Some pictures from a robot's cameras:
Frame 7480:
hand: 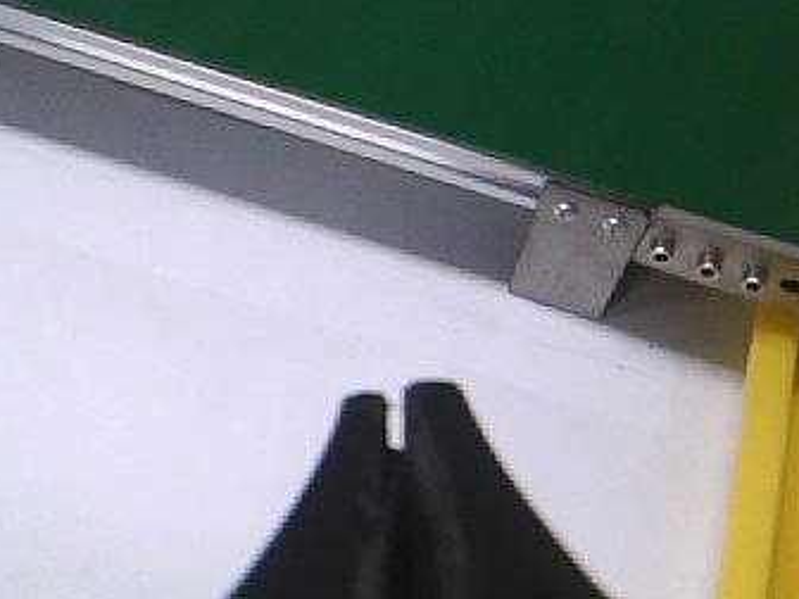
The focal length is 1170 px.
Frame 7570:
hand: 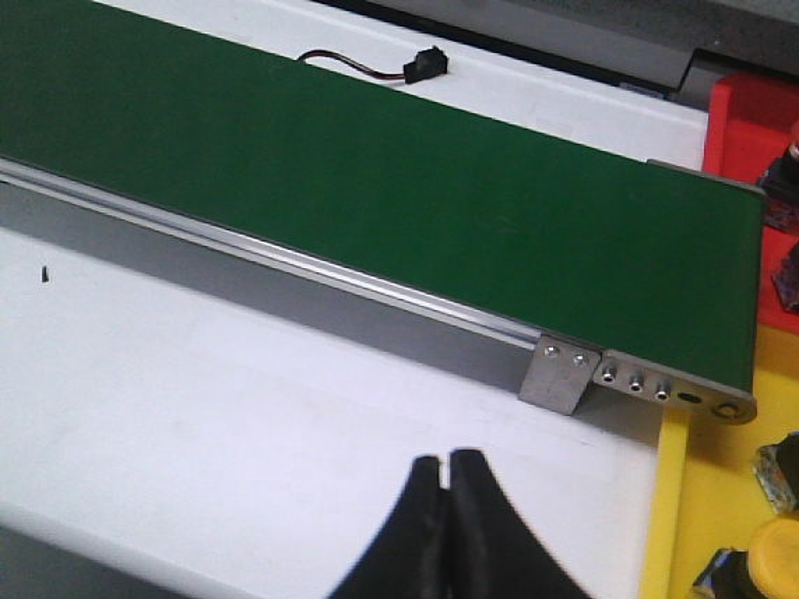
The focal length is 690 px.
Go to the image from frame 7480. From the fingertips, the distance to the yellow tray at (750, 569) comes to 25.7 cm.
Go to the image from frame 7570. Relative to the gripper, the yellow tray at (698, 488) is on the right.
